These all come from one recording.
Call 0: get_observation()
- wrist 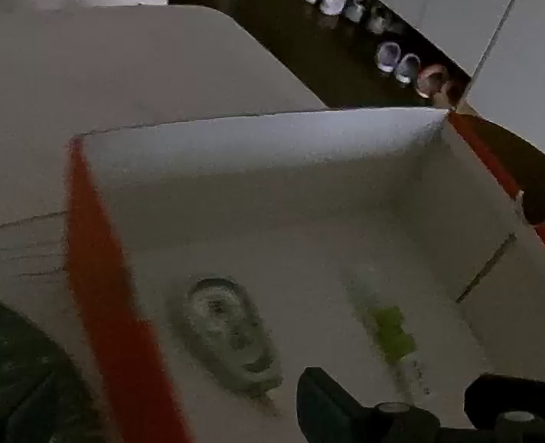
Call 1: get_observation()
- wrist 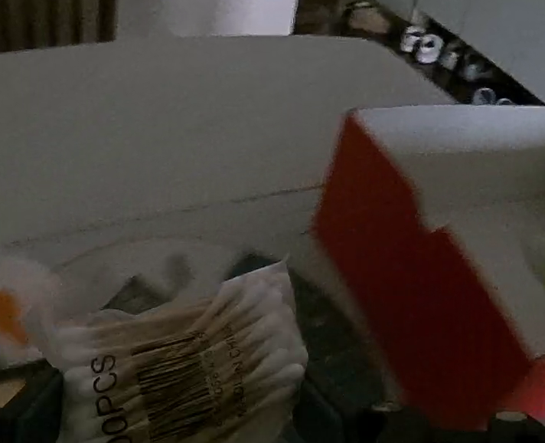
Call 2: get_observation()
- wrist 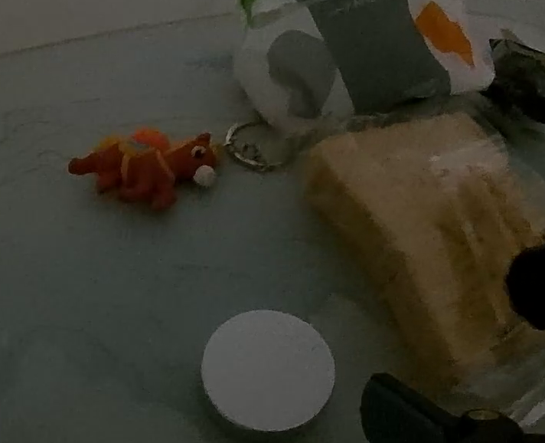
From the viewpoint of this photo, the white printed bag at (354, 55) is twenty-two centimetres away.
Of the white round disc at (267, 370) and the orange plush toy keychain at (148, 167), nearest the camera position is the white round disc.
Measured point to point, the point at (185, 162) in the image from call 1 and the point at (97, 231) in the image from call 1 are eleven centimetres apart.
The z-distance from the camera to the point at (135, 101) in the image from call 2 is twenty-five centimetres.
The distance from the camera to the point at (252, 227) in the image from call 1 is forty-four centimetres.
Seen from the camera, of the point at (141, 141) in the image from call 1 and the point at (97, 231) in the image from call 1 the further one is the point at (141, 141) in the image from call 1.
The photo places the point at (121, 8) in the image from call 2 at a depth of thirty centimetres.
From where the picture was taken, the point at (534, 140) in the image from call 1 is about forty-eight centimetres away.
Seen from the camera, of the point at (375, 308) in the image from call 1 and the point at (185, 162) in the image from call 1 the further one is the point at (185, 162) in the image from call 1.
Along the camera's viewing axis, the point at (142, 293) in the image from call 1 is thirty-five centimetres out.
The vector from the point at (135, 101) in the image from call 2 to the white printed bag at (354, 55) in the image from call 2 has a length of ten centimetres.
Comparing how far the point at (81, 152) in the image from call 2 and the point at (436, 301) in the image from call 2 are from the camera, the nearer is the point at (436, 301) in the image from call 2.
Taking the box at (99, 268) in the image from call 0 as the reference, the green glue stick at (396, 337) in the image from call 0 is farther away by eleven centimetres.
